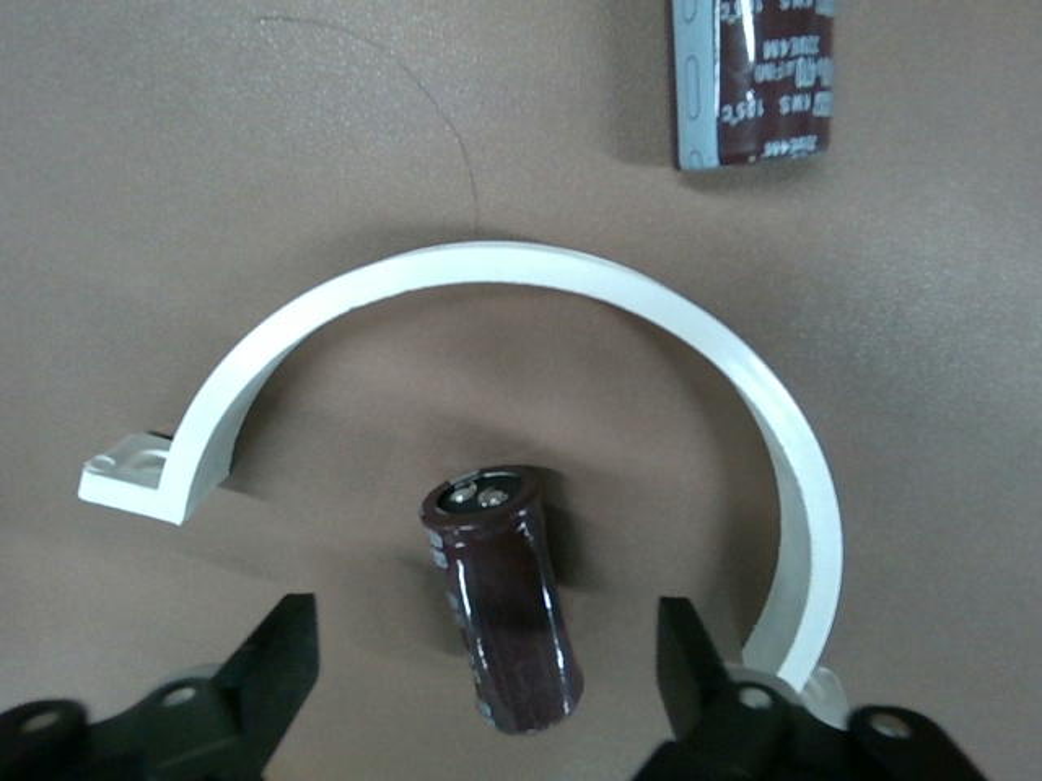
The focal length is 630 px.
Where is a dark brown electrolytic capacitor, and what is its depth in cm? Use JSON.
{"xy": [507, 594], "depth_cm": 14.7}
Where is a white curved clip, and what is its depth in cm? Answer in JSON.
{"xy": [490, 269], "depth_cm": 12.7}
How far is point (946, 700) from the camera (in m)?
0.183
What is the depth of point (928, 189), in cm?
14.0
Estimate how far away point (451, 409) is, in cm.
16.0
